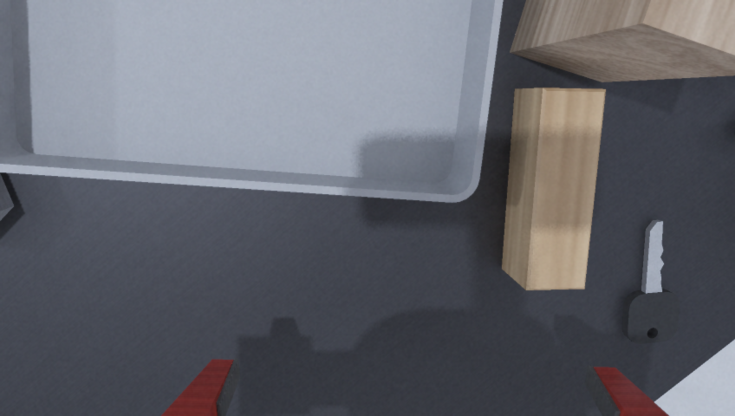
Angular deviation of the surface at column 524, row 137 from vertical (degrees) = 0
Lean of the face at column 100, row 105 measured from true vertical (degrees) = 90
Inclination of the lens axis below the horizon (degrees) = 77
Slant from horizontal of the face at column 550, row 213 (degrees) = 0
